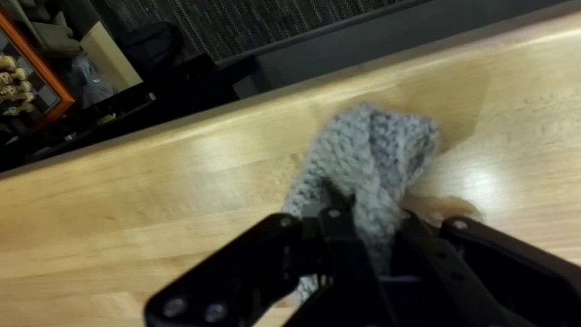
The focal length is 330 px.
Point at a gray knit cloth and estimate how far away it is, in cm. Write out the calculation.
Pixel: (372, 153)
Endpoints: (307, 156), (403, 195)
Apparent size = sqrt((403 - 307)^2 + (195 - 156)^2) = 104 px
Actual size: about 4.5 cm
Depth = focal length * actual size / apparent size = 330 * 4.5 / 104 = 14.3 cm
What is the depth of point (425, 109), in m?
0.146
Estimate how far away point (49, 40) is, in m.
0.959
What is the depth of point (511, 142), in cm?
14.4
